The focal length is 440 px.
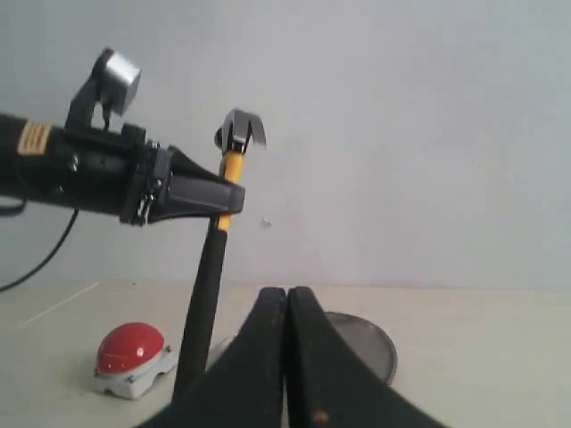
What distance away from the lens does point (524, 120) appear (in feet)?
1.901

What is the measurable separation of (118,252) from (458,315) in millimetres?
736

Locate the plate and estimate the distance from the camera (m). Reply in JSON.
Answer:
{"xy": [370, 343], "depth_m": 0.569}

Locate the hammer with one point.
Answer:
(208, 275)

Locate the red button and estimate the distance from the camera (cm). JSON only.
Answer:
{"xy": [130, 346], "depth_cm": 58.9}

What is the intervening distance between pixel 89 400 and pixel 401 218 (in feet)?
1.686

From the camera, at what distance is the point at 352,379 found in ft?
0.244

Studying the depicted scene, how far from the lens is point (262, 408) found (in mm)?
65

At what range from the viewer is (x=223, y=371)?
0.076 m

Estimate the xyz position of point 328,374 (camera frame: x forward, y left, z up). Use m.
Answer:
(0.076, -0.008, -0.031)

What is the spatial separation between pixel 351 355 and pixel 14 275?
1.389 metres

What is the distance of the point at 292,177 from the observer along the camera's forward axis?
0.753 metres

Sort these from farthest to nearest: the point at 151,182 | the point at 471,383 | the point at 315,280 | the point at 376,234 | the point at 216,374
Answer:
the point at 315,280 > the point at 376,234 > the point at 471,383 > the point at 151,182 > the point at 216,374

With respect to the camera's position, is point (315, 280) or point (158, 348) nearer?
point (158, 348)

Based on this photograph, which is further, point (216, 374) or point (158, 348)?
point (158, 348)

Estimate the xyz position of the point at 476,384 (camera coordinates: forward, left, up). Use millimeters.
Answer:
(477, -207, -202)

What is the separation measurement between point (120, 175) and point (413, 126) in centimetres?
44.7

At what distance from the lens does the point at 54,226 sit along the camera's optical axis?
42.50 inches

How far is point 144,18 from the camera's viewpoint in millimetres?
780

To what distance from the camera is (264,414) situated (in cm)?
6.3
